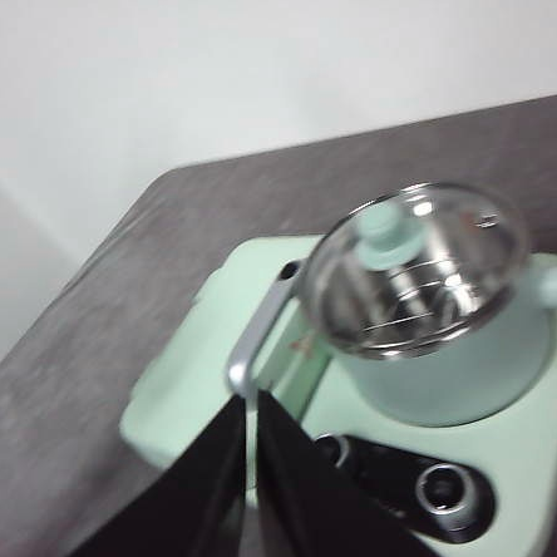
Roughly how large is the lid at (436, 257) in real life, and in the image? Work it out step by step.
Actual span ≈ 15.2 cm
Edge pixels: (313, 322), (518, 214)
Span in the image = √((518 − 313)² + (322 − 214)²) = 232 px
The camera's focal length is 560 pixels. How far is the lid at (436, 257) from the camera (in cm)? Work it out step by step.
Depth = focal length × actual span / span in the image = 560 × 15.2 / 232 = 36.7 cm
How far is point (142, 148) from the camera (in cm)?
114.9
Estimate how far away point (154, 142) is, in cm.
111.4
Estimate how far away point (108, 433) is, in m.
0.660
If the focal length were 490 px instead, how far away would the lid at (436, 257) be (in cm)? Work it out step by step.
Depth = focal length × actual span / span in the image = 490 × 15.2 / 232 = 32.1 cm
